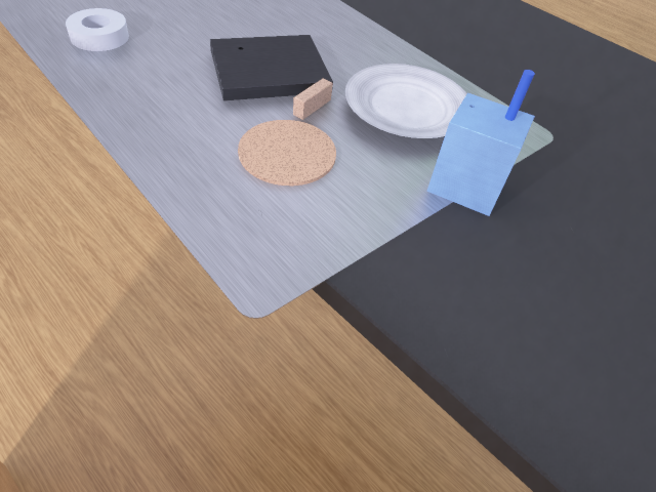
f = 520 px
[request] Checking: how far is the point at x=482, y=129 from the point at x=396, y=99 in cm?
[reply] 17.4 cm
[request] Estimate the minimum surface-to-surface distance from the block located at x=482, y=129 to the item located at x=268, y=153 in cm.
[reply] 9.4 cm
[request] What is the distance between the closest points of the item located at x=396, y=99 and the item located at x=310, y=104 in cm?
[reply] 1.4 cm
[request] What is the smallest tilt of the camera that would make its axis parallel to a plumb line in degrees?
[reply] 41°
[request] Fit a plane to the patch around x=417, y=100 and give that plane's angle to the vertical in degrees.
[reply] 90°
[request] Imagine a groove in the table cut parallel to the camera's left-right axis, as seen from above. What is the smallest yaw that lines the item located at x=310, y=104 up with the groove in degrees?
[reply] 54°
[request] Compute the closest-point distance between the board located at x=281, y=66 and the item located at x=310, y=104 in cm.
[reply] 0.4 cm
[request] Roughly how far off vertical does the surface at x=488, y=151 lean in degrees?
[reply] 0°
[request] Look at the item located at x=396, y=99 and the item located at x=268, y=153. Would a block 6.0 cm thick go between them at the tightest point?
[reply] no
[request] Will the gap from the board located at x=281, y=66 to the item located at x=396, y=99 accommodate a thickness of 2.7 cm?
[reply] no
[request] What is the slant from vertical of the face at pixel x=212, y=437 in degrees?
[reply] 90°
